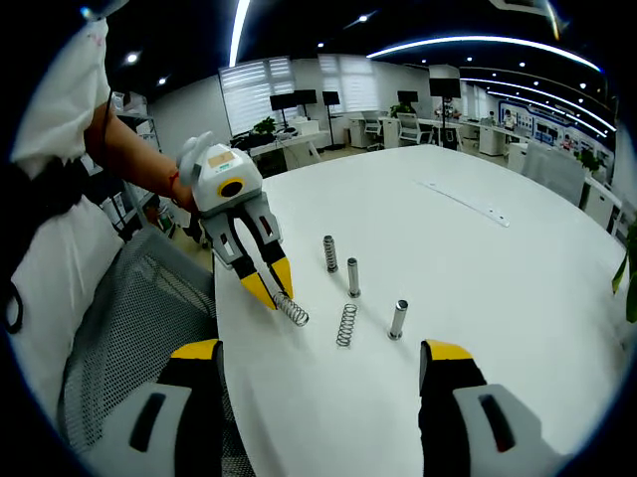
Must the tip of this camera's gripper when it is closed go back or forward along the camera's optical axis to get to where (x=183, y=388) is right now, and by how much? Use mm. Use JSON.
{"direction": "back", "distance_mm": 70}

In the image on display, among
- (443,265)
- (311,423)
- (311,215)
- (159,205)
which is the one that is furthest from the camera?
(159,205)

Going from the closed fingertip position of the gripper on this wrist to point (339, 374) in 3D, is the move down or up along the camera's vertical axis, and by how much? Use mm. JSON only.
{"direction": "down", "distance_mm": 72}

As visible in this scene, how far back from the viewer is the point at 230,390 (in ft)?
0.594

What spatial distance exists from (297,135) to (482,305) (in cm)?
244.3

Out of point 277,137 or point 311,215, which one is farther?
point 277,137

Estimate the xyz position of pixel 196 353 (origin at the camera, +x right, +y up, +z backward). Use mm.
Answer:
(-63, -53, -81)

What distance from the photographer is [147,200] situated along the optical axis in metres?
1.743

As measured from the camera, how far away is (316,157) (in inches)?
93.26

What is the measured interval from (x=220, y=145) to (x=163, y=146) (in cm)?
492.3

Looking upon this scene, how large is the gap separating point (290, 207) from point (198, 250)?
1.832 m

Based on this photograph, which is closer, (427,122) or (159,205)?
(159,205)

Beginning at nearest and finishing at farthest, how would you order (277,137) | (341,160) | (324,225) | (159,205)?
(324,225), (341,160), (277,137), (159,205)

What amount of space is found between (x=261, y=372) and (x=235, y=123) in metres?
4.798

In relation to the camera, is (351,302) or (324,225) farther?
(324,225)

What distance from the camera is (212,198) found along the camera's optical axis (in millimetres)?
184

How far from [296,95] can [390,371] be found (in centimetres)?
492.2

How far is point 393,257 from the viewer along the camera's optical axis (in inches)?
12.74

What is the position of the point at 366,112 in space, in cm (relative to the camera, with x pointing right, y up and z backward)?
(95.2, 288.8, -379.6)

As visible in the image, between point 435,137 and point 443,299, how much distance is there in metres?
3.954

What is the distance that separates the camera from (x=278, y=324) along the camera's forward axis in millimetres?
255

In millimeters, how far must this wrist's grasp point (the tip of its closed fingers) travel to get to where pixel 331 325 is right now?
123

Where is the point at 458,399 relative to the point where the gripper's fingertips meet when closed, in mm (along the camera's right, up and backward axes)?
(46, 5, 76)

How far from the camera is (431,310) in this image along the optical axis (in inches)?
9.13

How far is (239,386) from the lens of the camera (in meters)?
0.186

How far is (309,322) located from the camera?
252 mm

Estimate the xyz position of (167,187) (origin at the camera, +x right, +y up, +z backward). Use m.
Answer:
(-0.225, 0.086, -0.236)
